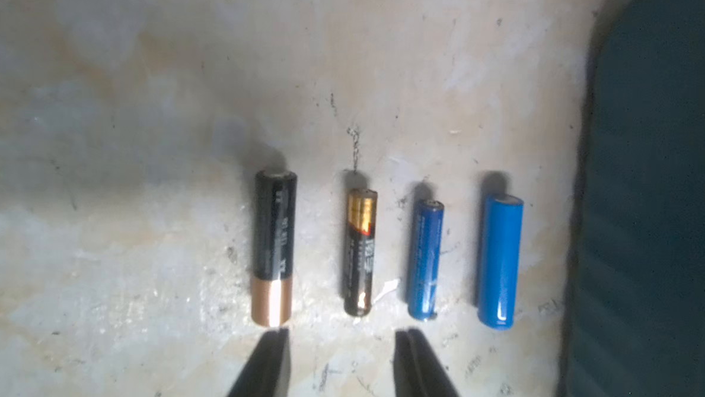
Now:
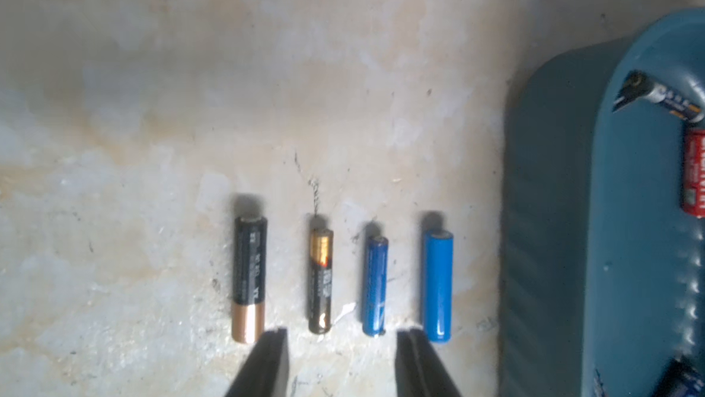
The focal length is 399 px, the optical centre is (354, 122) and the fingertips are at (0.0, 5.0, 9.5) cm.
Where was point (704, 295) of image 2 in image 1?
out of view
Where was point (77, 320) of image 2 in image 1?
[60, 293]
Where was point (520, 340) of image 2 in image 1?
[600, 328]
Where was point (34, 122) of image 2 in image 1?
out of view
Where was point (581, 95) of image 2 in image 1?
out of view
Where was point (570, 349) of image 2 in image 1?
[689, 348]
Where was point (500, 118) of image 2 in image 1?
[582, 59]
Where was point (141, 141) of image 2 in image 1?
[135, 70]
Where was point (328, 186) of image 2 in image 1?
[370, 136]
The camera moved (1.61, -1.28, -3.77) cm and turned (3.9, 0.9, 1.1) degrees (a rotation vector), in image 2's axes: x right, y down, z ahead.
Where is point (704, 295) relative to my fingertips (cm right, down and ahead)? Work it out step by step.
Match in image 1: out of view, so can't triangulate
Estimated depth ≈ 23.9 cm
Right of the camera ≈ 21.1 cm
Down from the camera ≈ 9.8 cm
From the fingertips = (right, down, depth) − fingertips = (21.1, 9.8, 23.9) − (0.0, 5.0, 9.5) = (21.1, 4.8, 14.4) cm
Would closing now pinch that exact spot? no
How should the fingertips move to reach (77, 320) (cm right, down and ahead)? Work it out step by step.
Match in image 1: (60, 293)
Lens distortion: small
Without the rotation = (60, 293) rotated by (-3.9, -0.9, -1.1) degrees = (44, 335)
Shift in x = 44 − 77 = -33 px
Pixels from centre = 44 − 354 = -310 px
Depth = (focal length × move right − pixels from centre × move ahead) / shift = (399 × 1.61 − (-310) × (-3.77)) / (-33) = (642.39 − 1168.7) / (-33) = -526.31 / (-33) = 15.9 cm
Right of the camera ≈ -11.0 cm
Down from the camera ≈ 7.4 cm
From the fingertips = (right, down, depth) − fingertips = (-11.0, 7.4, 15.9) − (0.0, 5.0, 9.5) = (-11.0, 2.4, 6.4) cm
Would closing now pinch that exact spot? no
